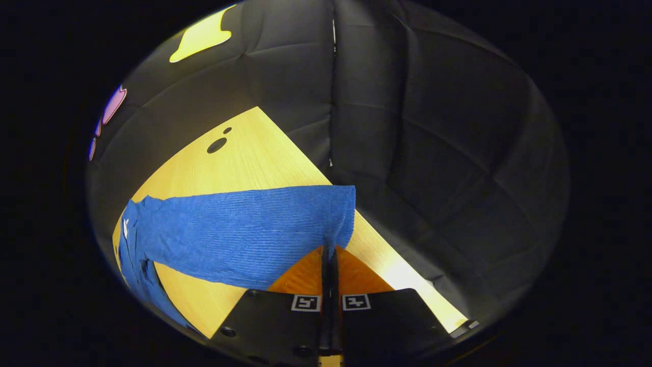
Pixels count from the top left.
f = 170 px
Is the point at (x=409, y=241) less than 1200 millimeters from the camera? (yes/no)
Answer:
Yes
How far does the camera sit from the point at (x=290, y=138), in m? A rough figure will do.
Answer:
I'd say 0.58 meters.
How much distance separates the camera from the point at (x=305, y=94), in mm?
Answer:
484 millimeters, roughly.
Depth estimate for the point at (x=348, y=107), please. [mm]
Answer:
Depth: 520 millimeters.
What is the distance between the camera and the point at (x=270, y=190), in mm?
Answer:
Its depth is about 201 millimeters.
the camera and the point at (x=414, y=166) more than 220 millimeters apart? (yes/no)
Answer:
Yes
